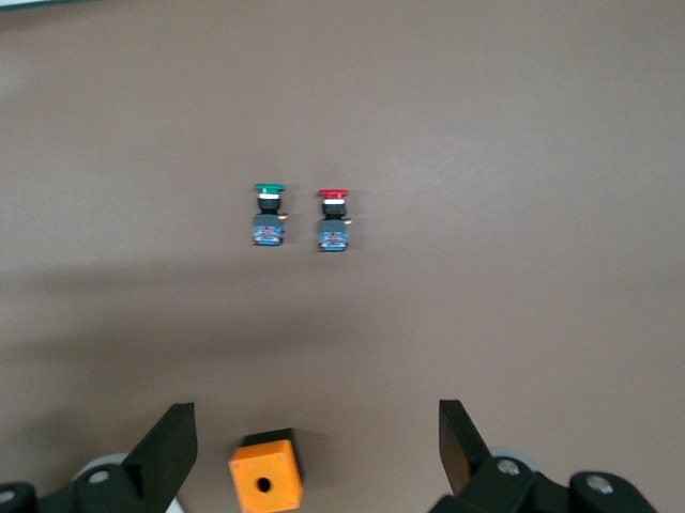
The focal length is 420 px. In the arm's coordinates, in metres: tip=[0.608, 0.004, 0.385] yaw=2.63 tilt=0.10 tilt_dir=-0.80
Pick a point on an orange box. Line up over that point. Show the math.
Orange box: pixel (264, 472)
Where the gripper would land: (361, 276)
Offset right in the image ≈ -0.124 m
Offset up in the image ≈ -0.246 m
Image right, in the arm's axes = (cos(yaw), sin(yaw)) = (cos(2.63), sin(2.63)) = (-0.872, 0.490)
Image up, in the arm's axes = (-sin(yaw), cos(yaw)) = (-0.490, -0.872)
Move = offset right × image right + offset up × image up = -0.124 × (-0.872, 0.490) + (-0.246) × (-0.490, -0.872) = (0.229, 0.154) m
New position = tip + move = (0.608, 0.004) + (0.229, 0.154) = (0.837, 0.158) m
Distance to move = √(0.229² + 0.154²) = 0.276 m
Lined up before the move (within 0.02 m)? 0.276 ≥ 0.02, so no
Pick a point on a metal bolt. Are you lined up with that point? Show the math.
Metal bolt: pixel (597, 483)
Where the gripper would land: (361, 276)
Offset right in the image ≈ 0.074 m
Offset up in the image ≈ 0.013 m (as if seen from straight overhead; perspective puts the point's pixel below the landing spot)
Image right, in the arm's axes = (cos(yaw), sin(yaw)) = (cos(2.63), sin(2.63)) = (-0.872, 0.490)
Image up, in the arm's axes = (-sin(yaw), cos(yaw)) = (-0.490, -0.872)
Move = offset right × image right + offset up × image up = 0.074 × (-0.872, 0.490) + 0.013 × (-0.490, -0.872) = (-0.071, 0.025) m
New position = tip + move = (0.608, 0.004) + (-0.071, 0.025) = (0.537, 0.029) m
Distance to move = √((-0.071)² + 0.025²) = 0.075 m
Lined up (within 0.02 m)? 0.075 ≥ 0.02, so no
